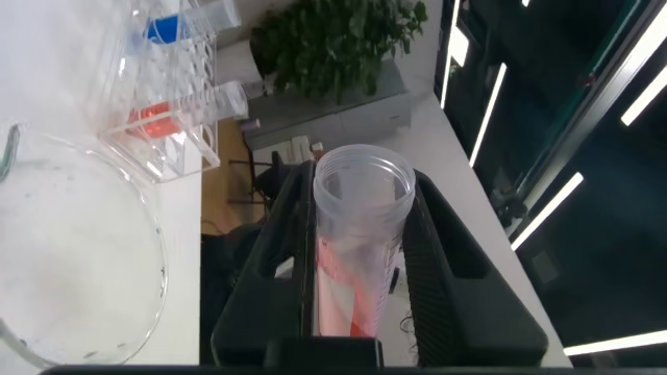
viewer distance to the point at (587, 168) (m): 3.76
nearest to cam (the point at (103, 271)|the point at (523, 90)): point at (103, 271)
closest between the point at (106, 219) and the point at (319, 21): point at (106, 219)
the point at (67, 170) camera range (m): 0.24
range to the point at (295, 76) (m): 2.85
